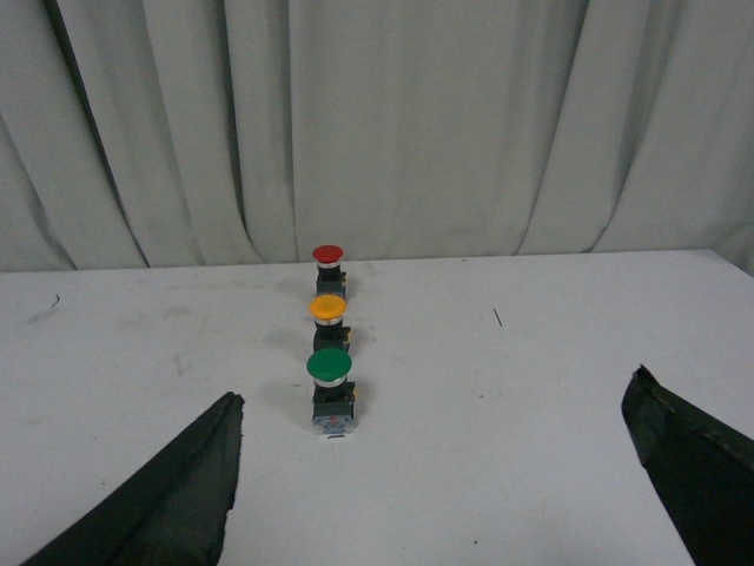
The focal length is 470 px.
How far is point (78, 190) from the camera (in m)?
0.624
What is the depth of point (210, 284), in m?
0.661
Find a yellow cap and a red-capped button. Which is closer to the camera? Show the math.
Yellow cap: at (328, 307), depth ≈ 47.3 cm
Red-capped button: at (325, 254), depth ≈ 57.6 cm
Compare the depths: 47.3 < 57.6
Answer: yellow cap
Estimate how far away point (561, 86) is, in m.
0.575
